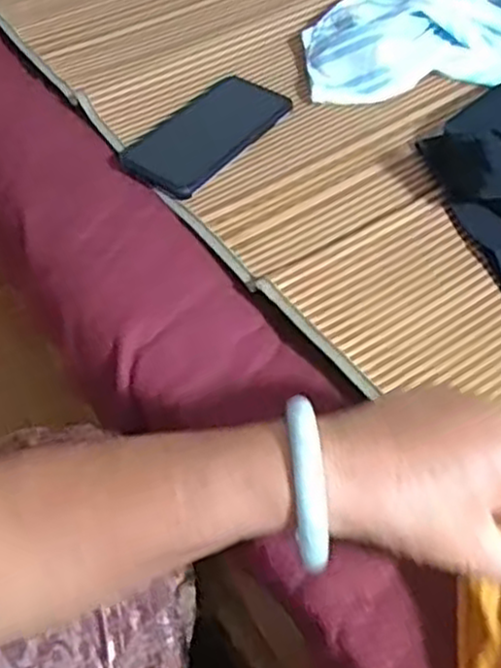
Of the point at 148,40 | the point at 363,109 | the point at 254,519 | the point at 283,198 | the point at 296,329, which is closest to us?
the point at 254,519

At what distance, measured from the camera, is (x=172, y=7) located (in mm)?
790

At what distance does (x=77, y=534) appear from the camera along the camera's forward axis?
36.6cm

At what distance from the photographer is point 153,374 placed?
1.756ft

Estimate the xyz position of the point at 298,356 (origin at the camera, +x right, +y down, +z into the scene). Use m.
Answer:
(0.033, 0.014, 0.525)

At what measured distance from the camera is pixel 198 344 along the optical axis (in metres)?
0.537

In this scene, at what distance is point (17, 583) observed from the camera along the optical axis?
369 mm

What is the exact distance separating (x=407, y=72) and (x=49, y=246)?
0.361 meters

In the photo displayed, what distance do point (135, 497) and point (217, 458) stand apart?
43 mm

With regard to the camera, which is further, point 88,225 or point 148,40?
point 148,40

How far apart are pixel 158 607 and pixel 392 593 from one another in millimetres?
133

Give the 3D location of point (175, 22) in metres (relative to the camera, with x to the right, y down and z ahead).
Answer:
(-0.083, -0.342, 0.776)

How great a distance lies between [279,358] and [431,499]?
0.662 feet

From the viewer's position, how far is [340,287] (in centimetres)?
54.9

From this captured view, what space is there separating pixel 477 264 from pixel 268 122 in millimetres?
228

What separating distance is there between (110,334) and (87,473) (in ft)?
0.614

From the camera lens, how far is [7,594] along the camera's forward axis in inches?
14.60

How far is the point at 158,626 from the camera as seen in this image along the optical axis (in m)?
0.459

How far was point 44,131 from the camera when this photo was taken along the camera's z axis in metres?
0.688

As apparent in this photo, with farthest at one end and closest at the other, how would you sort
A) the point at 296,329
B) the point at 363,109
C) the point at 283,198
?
the point at 363,109 → the point at 283,198 → the point at 296,329

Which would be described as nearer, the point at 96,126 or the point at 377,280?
the point at 377,280

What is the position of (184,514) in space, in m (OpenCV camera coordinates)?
(-0.030, 0.081, 0.359)
